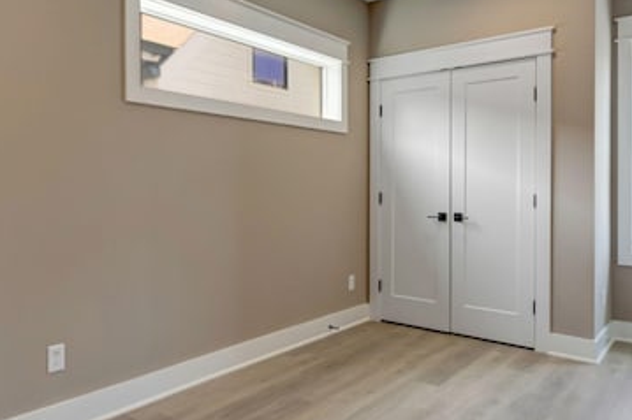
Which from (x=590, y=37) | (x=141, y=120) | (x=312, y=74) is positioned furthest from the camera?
(x=312, y=74)

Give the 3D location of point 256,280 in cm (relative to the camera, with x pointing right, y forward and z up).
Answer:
(-42, 355, -48)

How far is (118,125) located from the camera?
269 cm

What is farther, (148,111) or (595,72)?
(595,72)

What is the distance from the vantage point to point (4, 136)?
224 centimetres

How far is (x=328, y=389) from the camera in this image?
3081 mm

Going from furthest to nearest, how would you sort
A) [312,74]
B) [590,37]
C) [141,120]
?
[312,74]
[590,37]
[141,120]

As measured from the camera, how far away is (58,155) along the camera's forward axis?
244 centimetres

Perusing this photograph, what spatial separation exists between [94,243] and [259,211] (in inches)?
48.3

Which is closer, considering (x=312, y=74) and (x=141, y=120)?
(x=141, y=120)

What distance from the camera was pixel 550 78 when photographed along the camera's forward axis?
3730 millimetres

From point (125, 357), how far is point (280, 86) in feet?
7.29

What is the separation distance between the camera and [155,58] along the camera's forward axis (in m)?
2.95

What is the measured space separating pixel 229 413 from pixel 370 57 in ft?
10.7

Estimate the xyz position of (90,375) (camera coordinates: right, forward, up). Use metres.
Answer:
(-1.15, 2.60, -0.84)

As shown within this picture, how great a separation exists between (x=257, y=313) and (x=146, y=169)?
1.31 metres

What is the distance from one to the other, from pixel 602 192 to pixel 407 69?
5.89ft

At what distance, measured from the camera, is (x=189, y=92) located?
317 cm

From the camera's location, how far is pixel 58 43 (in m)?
2.42

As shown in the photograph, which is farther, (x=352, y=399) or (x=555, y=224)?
(x=555, y=224)

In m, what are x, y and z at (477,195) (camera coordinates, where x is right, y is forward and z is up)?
(1.27, 4.10, 0.12)

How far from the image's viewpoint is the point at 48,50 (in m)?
2.38

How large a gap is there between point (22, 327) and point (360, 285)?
2877mm
